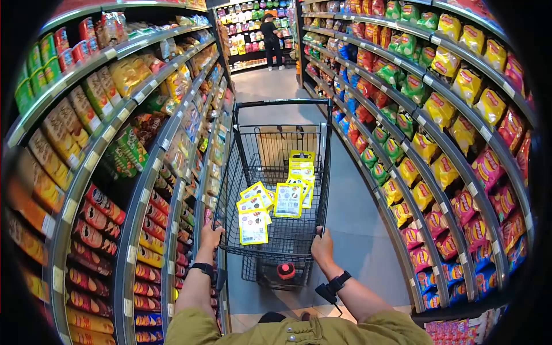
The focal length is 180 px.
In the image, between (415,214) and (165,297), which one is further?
(415,214)

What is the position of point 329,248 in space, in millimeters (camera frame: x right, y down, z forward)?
(160, 214, 443)

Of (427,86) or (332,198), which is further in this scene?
(332,198)

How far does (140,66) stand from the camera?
1.966 feet

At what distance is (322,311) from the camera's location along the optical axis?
946mm

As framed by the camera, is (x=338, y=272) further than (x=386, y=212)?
No

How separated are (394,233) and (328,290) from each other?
1.136 meters

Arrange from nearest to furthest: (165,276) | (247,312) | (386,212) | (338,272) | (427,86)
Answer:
(338,272)
(165,276)
(427,86)
(247,312)
(386,212)

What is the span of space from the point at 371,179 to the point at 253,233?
1.282 metres

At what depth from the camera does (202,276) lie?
1.225 ft

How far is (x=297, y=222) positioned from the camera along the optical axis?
1226 mm

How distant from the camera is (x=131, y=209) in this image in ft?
1.712

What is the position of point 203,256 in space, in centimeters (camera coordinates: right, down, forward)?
(-19.4, 24.0, 43.2)

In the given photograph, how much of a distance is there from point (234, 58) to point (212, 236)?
228.04 inches

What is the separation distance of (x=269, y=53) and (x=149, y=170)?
493.4 cm

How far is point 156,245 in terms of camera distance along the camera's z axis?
62.0 centimetres

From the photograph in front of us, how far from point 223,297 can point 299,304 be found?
22.13 inches

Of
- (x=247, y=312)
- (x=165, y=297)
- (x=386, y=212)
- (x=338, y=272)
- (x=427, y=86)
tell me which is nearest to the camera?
(x=338, y=272)

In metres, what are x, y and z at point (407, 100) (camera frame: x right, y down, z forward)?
(0.901, -0.470, 0.844)

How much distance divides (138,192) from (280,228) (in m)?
0.908

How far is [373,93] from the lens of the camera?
1.317m

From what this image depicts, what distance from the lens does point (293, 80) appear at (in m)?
3.642

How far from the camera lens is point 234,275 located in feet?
4.126
